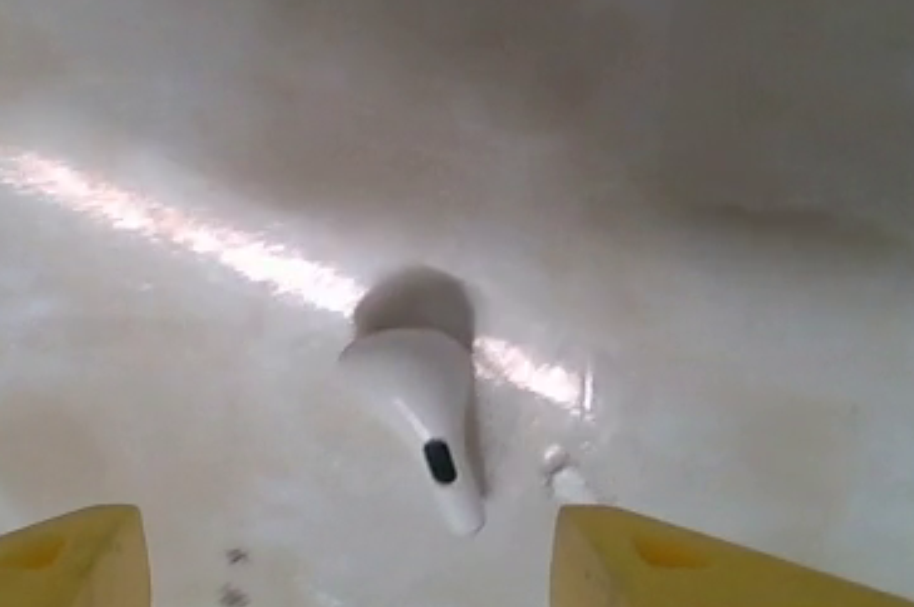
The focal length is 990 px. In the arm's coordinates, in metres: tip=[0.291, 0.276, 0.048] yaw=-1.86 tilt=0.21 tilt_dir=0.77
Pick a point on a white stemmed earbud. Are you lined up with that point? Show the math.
White stemmed earbud: pixel (413, 372)
Where the gripper would land: (399, 368)
Gap right in the picture ≈ 0.001 m
Gap up in the picture ≈ -0.001 m
Picture right, in the arm's axes = (cos(yaw), sin(yaw)) = (cos(-1.86), sin(-1.86)) = (-0.285, -0.958)
Picture up, in the arm's axes = (-sin(yaw), cos(yaw)) = (0.958, -0.285)
Move = gap right × picture right + gap up × picture up = 0.001 × (-0.285, -0.958) + (-0.001) × (0.958, -0.285) = (-0.001, -0.001) m
Goal = tip + move = (0.291, 0.276) + (-0.001, -0.001) = (0.290, 0.275) m
Distance to move = √((-0.001)² + (-0.001)²) = 0.001 m
Lined up (within 0.02 m)? 0.001 < 0.02, so yes
